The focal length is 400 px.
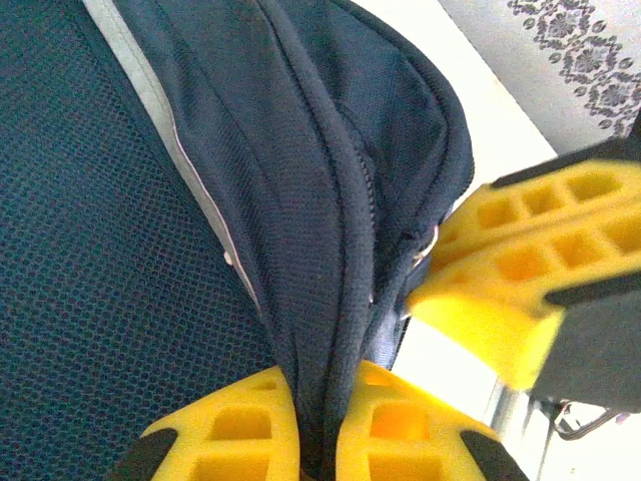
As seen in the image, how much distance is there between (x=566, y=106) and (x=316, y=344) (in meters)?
0.63

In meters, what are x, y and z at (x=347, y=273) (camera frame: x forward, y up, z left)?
(0.074, -0.005, -0.006)

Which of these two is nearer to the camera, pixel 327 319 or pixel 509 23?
pixel 327 319

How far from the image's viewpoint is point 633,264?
84mm

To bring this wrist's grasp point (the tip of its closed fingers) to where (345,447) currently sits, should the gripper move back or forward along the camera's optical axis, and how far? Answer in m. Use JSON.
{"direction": "back", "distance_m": 0.032}

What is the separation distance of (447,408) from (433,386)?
25.1 centimetres

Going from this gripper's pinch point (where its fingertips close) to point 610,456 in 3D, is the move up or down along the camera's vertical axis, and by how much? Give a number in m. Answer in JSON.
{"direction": "down", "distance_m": 0.174}

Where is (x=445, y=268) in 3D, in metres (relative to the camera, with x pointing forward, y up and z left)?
(0.112, -0.007, -0.037)

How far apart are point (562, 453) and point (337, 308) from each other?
1.287ft

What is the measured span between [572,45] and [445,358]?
46.3 cm

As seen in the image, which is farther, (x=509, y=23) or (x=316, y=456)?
(x=509, y=23)

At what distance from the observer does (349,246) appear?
2.96 inches

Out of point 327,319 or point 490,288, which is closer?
point 327,319

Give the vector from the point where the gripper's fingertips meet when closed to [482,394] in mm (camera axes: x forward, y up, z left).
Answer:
(230, -90, -138)

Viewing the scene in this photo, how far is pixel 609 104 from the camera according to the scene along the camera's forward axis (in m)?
0.52

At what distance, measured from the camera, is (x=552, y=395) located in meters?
0.10

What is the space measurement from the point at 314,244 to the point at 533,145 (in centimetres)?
53.1

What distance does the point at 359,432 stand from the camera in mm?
64

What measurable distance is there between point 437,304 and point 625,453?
1.477 ft

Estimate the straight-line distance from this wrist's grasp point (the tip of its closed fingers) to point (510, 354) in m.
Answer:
0.05

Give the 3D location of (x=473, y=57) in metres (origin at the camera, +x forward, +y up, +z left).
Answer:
(0.508, 0.242, -0.207)

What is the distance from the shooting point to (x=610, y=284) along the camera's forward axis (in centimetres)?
8.2

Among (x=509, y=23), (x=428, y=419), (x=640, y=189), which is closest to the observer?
(x=428, y=419)

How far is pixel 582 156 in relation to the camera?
0.11m

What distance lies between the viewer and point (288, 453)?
61 mm

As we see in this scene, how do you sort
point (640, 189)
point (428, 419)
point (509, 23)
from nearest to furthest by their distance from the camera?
point (428, 419) → point (640, 189) → point (509, 23)

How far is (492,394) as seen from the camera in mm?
330
